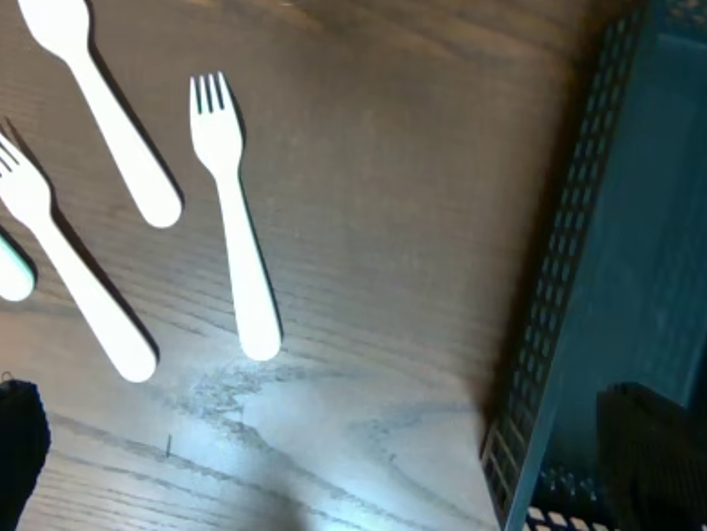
Prompt: From the wrist camera view, is the white plastic fork at x=19, y=180 on the gripper's left side? Return a boolean.
Response: true

Prompt: What forward advance puts the fingertips level with the white spoon at x=55, y=8 in cm? Number only.
Response: 26.4

Prompt: How far does the white spoon at x=55, y=8 sit to either side of the jaws in cm?
Response: left: 14.0

Prompt: Quick check: fingertips to the white plastic fork at x=19, y=180, along the approach axis, how far in cm? Number only.
Response: 22.9

